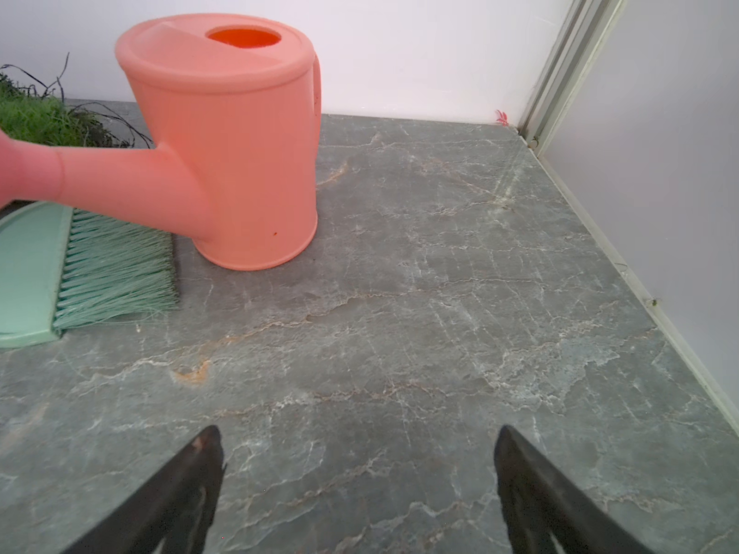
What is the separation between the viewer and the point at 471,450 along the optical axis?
0.535 ft

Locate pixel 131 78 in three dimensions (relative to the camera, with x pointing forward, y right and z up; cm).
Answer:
(13.6, -11.0, 8.5)

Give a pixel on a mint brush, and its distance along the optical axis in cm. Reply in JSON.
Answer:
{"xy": [55, 274], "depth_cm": 18.7}

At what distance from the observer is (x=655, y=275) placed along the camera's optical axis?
27.7 centimetres

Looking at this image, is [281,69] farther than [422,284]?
No

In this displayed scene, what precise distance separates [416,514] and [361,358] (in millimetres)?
74

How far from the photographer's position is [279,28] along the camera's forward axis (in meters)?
0.169

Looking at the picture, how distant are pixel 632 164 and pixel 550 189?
7.6 cm

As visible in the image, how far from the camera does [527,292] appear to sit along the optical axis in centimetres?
23.1

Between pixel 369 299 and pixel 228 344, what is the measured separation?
0.300 feet

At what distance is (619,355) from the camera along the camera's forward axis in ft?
0.681

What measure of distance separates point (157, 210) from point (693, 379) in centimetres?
32.7

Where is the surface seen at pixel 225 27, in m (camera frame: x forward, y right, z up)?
(0.164, -0.080, 0.128)

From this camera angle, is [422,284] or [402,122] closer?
[422,284]

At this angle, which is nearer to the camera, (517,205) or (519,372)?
(519,372)

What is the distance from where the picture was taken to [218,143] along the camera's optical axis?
142mm

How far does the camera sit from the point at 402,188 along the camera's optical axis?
292 millimetres

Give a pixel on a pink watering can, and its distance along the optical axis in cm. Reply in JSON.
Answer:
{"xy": [236, 144], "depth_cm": 14.5}

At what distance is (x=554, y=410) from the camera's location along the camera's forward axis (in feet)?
0.594
